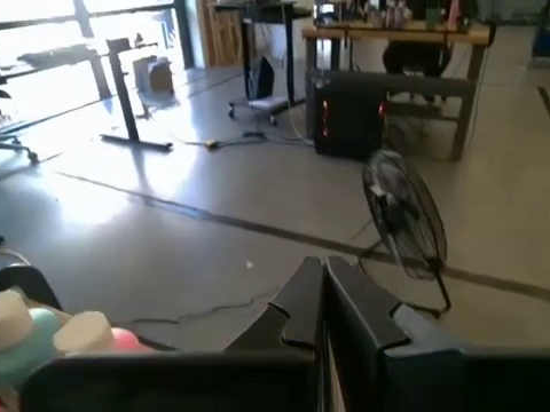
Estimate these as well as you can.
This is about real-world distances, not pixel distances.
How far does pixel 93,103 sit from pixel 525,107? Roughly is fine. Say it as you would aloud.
fifteen feet
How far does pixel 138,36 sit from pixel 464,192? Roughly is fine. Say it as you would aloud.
eight feet
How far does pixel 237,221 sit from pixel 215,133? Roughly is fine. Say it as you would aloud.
five feet
